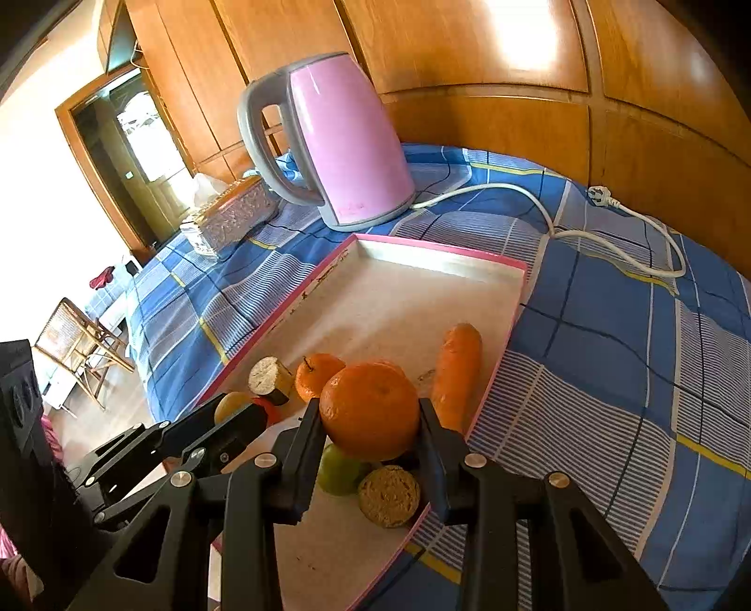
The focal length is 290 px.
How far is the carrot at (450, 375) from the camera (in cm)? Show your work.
Physical size ≈ 2.8 cm
Edges: (434, 372), (480, 381)
Size in the image = √((480 - 434)² + (381 - 372)²) = 47 px
Distance = focal length · physical size / size in the image = 290 · 2.8 / 47 = 17.3 cm
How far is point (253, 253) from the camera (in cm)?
45.1
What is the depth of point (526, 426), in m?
0.161
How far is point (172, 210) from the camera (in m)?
3.037
